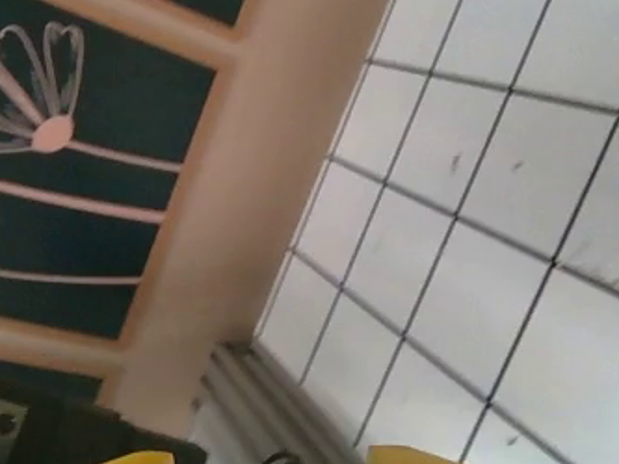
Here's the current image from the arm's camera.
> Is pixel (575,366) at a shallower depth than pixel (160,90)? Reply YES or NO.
YES
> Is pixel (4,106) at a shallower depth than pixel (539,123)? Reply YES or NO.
NO
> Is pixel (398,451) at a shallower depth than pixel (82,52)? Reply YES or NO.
YES
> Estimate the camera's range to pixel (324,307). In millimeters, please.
about 673 millimetres
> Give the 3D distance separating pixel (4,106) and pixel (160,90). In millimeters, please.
about 149 millimetres
